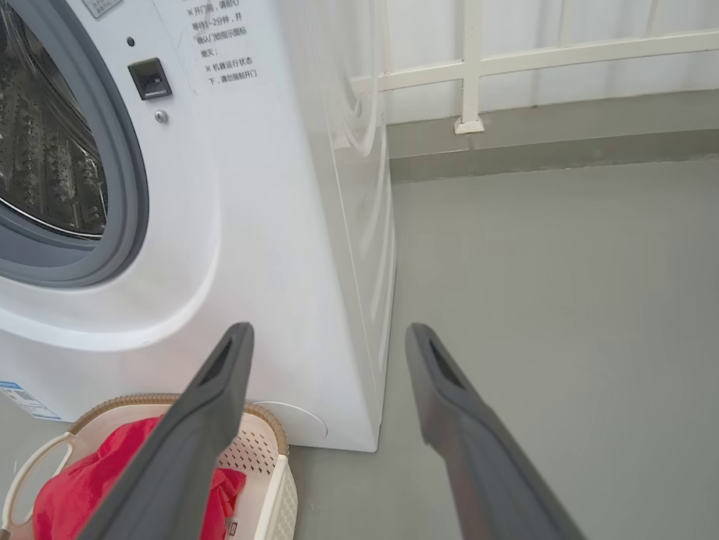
So is the surface at x=226, y=192 further from the camera than 50 cm, would you say? Format: JSON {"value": false}
Please tell me the depth of the surface at x=7, y=125 as seen from the camera. Measure in centimeters. Format: JSON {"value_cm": 56.3}
distance camera the surface at x=600, y=196
Measure in centimeters. Format: JSON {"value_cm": 95.1}
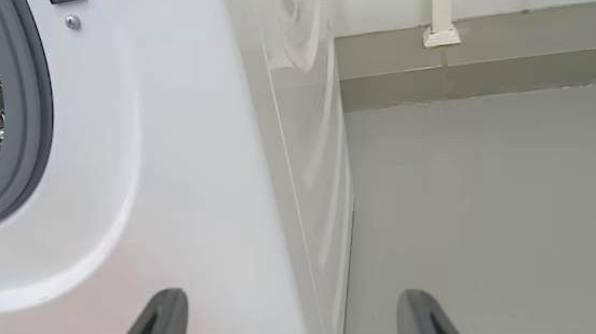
So is the surface at x=2, y=4 further from the camera than 40 cm, would you say? Format: JSON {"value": false}
Please tell me the depth of the surface at x=401, y=153 as seen from the camera. Measure in centimeters. Format: JSON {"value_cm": 106.3}
distance camera the surface at x=520, y=91
Measure in centimeters. Format: JSON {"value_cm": 117.6}
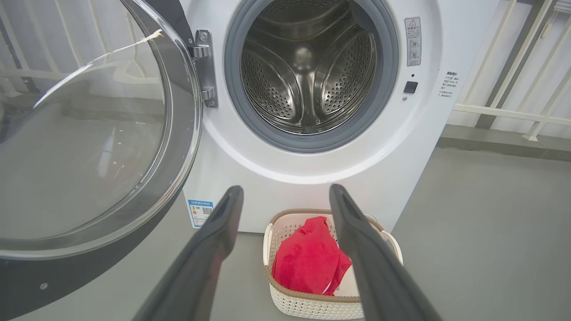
So is the surface at x=477, y=142 further from the camera than 80 cm, would you say? Format: JSON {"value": true}
Please tell me the depth of the surface at x=401, y=148 as seen from the camera. Measure in centimeters. Format: JSON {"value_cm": 48.8}
distance camera the surface at x=213, y=48
Measure in centimeters. Format: JSON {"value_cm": 42.0}
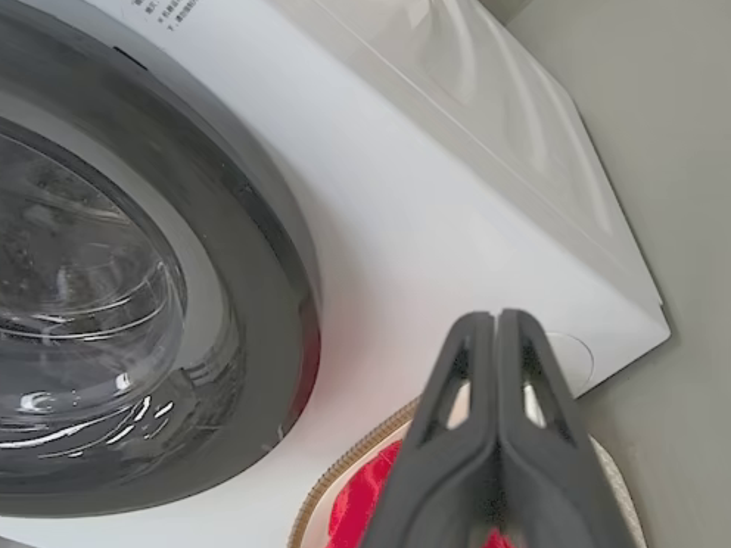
So is the surface at x=522, y=293 further from the camera than 80 cm, would you say? Format: JSON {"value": false}
Please tell me the depth of the surface at x=289, y=242 as seen from the camera. Measure in centimeters. Format: JSON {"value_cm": 47.8}
distance camera the surface at x=155, y=234
Measure in centimeters. Format: JSON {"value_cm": 50.7}
